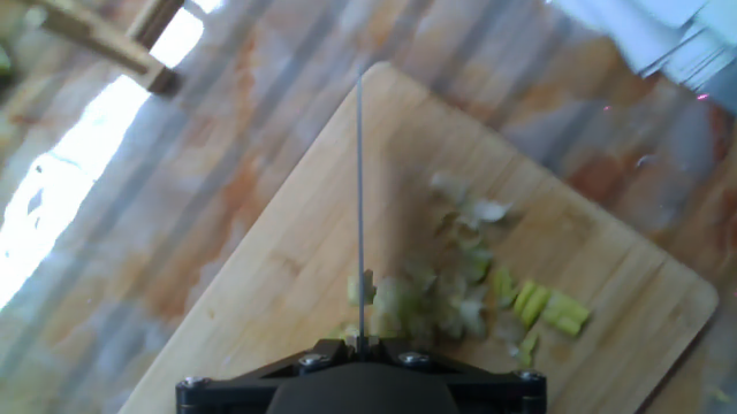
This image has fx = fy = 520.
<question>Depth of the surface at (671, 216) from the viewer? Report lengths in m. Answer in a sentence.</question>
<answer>The camera sees the surface at (671, 216) at a depth of 0.304 m.</answer>
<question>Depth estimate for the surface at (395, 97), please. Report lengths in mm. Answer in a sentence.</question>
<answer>The depth of the surface at (395, 97) is 296 mm.</answer>
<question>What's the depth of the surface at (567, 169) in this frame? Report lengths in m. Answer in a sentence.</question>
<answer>In camera coordinates, the surface at (567, 169) has a depth of 0.307 m.</answer>
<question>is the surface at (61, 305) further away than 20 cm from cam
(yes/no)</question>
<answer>Yes</answer>
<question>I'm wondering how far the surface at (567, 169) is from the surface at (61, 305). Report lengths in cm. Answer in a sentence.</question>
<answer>The segment joining the surface at (61, 305) and the surface at (567, 169) has a length of 32.0 cm.</answer>
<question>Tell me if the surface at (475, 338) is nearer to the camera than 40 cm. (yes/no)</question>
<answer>Yes</answer>
